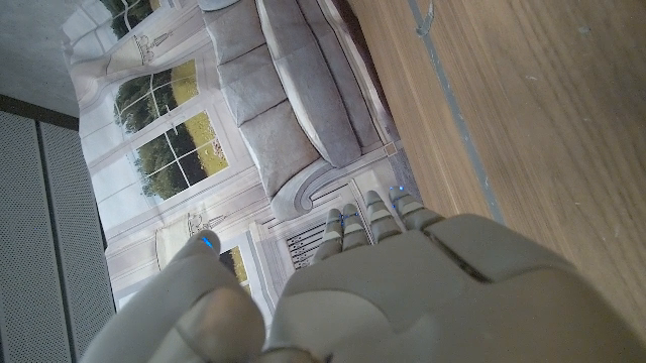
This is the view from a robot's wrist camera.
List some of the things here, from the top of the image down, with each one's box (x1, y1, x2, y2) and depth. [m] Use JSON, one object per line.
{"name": "grey perforated panel", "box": [40, 124, 115, 357], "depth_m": 1.074}
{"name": "grey perforated panel", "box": [287, 221, 325, 270], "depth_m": 0.528}

